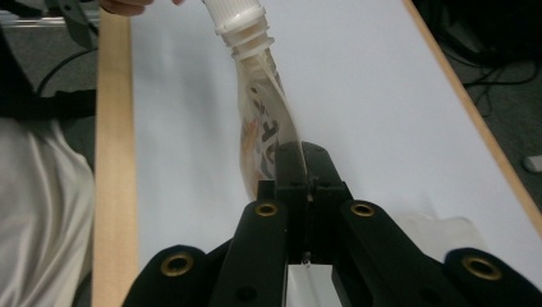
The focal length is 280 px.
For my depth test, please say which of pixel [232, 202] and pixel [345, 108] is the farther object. Pixel [345, 108].
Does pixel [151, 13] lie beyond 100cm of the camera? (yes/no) No.
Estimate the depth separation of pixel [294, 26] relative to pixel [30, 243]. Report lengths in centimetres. 16.4cm.
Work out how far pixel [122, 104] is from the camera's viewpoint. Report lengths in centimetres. 39.4cm.
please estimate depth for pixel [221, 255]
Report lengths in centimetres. 6.7cm.
